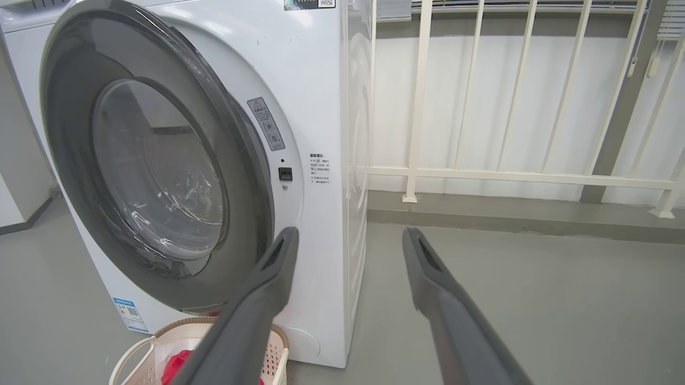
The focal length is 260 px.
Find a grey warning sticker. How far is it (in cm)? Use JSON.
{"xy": [265, 124], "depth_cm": 42.7}
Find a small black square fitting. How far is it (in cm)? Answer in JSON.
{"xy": [285, 174], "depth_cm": 45.4}
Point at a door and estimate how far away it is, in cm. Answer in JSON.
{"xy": [155, 165], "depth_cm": 53.8}
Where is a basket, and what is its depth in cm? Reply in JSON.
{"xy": [161, 335], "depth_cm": 56.8}
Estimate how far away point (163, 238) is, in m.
0.55
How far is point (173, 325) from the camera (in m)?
0.59
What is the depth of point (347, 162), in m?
0.44
